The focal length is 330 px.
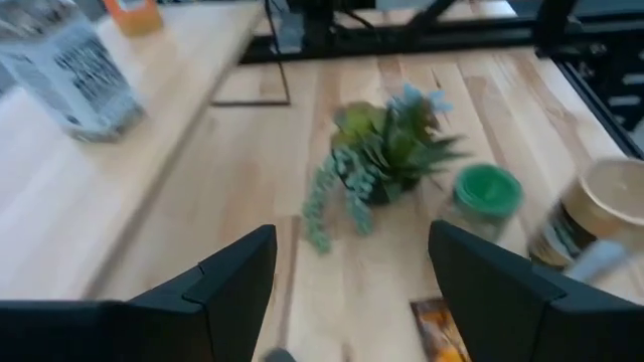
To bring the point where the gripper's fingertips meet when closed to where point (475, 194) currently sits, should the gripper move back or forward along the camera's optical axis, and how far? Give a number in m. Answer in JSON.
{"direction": "forward", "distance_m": 0.118}

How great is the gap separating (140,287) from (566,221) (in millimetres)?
374

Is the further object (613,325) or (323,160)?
(323,160)

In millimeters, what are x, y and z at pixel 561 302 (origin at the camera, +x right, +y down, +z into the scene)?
(42, 21, 57)

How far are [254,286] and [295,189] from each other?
298mm

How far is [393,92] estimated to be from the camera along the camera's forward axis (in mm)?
484

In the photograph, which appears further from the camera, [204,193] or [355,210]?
[204,193]

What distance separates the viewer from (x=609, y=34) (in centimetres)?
50.2

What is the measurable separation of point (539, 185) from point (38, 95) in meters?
0.44

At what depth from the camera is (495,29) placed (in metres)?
0.55

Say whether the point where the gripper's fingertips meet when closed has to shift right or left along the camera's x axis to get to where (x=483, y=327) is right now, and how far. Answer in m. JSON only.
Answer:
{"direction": "right", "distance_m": 0.027}

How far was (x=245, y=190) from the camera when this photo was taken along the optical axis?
38.7 cm

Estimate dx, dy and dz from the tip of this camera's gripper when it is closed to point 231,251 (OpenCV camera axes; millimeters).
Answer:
(-34, -2, -27)

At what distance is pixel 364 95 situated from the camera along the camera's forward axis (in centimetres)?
48.6

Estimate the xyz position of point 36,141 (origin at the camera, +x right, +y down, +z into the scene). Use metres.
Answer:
(-0.216, -0.032, 0.241)

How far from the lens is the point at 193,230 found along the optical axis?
35.8cm

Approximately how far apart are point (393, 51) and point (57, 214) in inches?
19.96

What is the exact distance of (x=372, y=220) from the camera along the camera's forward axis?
1.120 ft

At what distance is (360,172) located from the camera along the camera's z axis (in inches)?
11.64

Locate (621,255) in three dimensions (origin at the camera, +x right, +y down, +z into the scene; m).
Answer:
(0.198, 0.048, 0.216)

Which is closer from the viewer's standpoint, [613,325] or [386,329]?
[613,325]

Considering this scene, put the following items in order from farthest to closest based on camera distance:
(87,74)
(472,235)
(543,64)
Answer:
(543,64) → (87,74) → (472,235)

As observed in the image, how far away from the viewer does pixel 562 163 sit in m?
0.37

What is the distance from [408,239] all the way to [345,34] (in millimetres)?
401

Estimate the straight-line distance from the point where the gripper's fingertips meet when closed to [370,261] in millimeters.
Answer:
213

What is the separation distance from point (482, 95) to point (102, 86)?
1.472ft

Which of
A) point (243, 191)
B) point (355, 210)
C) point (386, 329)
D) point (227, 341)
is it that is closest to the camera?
point (227, 341)
